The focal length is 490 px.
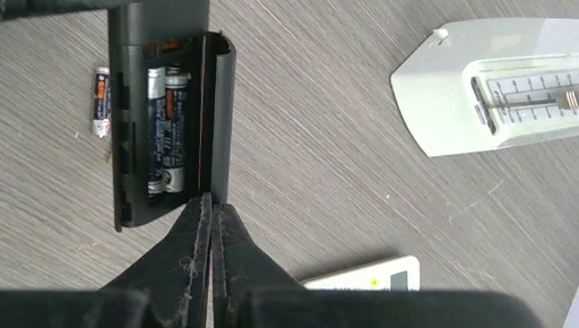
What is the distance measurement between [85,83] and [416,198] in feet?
1.055

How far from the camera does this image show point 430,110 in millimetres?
439

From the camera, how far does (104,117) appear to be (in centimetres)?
28.4

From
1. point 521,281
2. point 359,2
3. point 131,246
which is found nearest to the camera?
point 131,246

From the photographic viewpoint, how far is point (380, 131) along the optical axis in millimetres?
444

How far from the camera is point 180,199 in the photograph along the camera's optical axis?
16.6 centimetres

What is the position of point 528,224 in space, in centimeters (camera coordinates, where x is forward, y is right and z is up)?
(60.5, 27.1, -6.9)

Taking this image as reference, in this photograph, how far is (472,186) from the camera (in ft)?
1.745

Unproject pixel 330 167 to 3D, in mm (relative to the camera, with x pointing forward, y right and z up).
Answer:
(411, 32, -3)

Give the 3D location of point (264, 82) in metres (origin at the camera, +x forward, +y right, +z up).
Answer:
(0.366, -0.020, 0.061)

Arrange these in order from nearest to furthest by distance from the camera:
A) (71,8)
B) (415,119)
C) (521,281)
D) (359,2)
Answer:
(71,8), (359,2), (415,119), (521,281)

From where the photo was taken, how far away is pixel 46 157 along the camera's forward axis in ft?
0.897

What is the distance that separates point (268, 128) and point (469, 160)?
0.830 feet

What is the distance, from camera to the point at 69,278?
287 millimetres

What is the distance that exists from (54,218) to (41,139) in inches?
1.91

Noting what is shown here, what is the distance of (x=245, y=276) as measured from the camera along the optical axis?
0.285 feet

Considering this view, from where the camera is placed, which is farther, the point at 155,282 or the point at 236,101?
the point at 236,101

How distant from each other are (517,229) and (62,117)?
0.509 meters

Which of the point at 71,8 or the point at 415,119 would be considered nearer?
the point at 71,8

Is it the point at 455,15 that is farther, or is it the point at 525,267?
the point at 525,267

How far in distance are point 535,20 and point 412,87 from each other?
10.6cm

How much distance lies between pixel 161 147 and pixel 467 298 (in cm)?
12.6

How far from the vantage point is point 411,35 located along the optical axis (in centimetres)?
46.1
